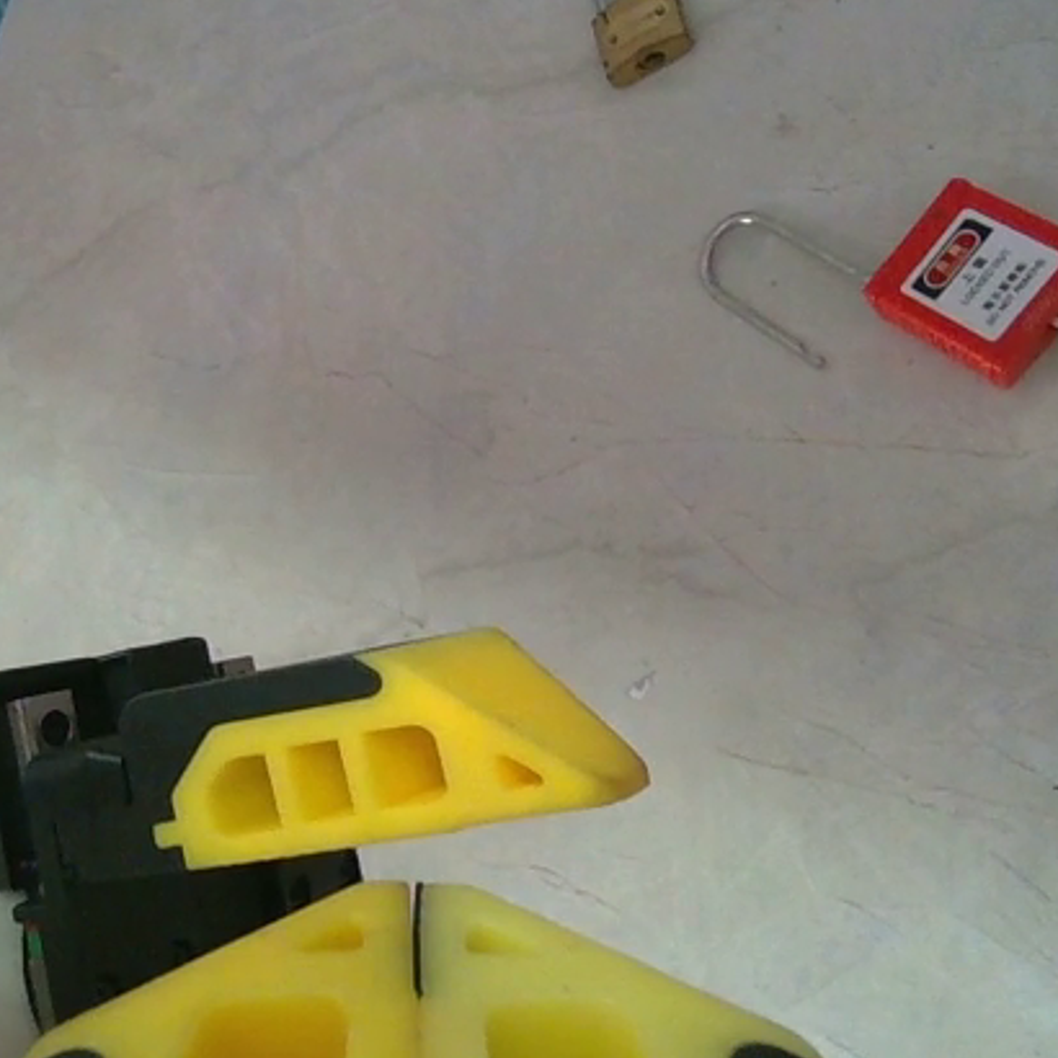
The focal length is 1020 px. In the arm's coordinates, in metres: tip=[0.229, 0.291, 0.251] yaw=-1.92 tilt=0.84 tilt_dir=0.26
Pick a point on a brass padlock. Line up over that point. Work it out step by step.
Brass padlock: at (643, 37)
Spot straight below the gripper: (864, 816)
Offset right in the picture ~ -0.041 m
Offset up in the picture ~ 0.260 m
Picture right, in the arm's axes = (cos(yaw), sin(yaw)) = (cos(-1.92), sin(-1.92)) = (-0.342, -0.940)
Picture up, in the arm's axes = (-sin(yaw), cos(yaw)) = (0.940, -0.342)
Move = offset right * picture right + offset up * picture up = -0.041 * (-0.342, -0.940) + 0.260 * (0.940, -0.342) = (0.258, -0.050) m
Target = tip + move = (0.229, 0.291) + (0.258, -0.050) = (0.487, 0.241) m
Length of the move = sqrt(0.258**2 + (-0.050)**2) = 0.263 m
Lined up before moving (within 0.02 m)? 0.263 >= 0.02, so no
